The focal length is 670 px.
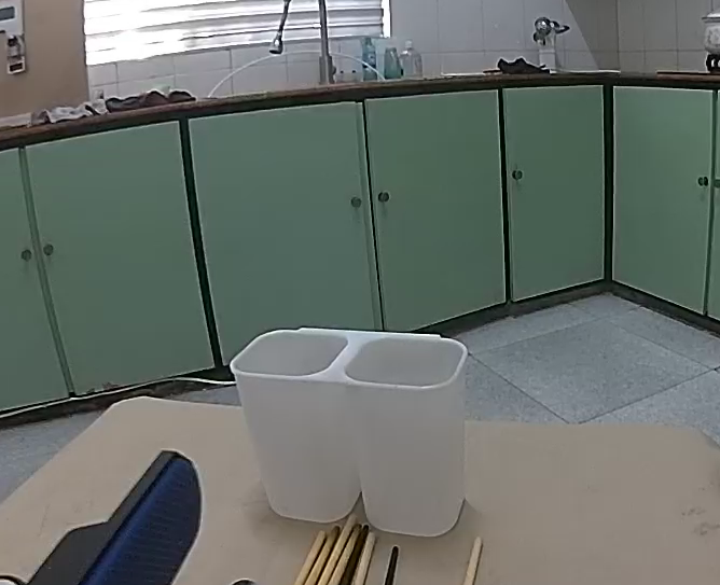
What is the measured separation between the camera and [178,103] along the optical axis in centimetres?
165.5

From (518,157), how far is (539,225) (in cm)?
24.4

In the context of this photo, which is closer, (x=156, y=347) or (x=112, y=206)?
(x=112, y=206)

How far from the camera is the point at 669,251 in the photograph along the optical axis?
1.95 metres

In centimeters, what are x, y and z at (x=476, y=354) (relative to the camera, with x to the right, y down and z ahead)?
(34.0, 18.4, 191.5)

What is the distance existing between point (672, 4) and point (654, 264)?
1.17 metres

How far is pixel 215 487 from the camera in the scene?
1.688 feet

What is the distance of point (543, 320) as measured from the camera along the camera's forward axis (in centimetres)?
210.7

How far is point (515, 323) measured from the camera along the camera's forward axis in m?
2.11

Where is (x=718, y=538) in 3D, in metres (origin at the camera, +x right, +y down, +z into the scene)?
(0.231, 0.168, 0.372)

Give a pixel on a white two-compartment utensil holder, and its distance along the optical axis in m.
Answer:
(354, 428), 0.417 m

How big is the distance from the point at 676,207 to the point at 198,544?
73.25 inches

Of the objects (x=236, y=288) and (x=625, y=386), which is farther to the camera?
(x=236, y=288)

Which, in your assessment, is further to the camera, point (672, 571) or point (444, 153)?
point (444, 153)

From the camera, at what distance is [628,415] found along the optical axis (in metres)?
1.48

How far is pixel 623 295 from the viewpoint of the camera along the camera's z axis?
7.341ft

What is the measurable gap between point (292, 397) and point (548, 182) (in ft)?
6.00

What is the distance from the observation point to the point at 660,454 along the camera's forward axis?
481mm
